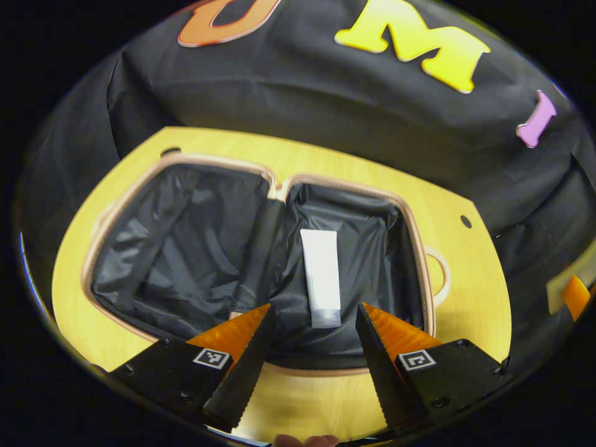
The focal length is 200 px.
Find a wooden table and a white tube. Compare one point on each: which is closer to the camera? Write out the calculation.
Wooden table: pixel (472, 292), depth ≈ 34.5 cm
White tube: pixel (321, 276), depth ≈ 25.4 cm
Comparison: 25.4 < 34.5
Closer to the camera: white tube
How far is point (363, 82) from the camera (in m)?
0.32
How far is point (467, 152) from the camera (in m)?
0.43
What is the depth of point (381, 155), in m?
0.50
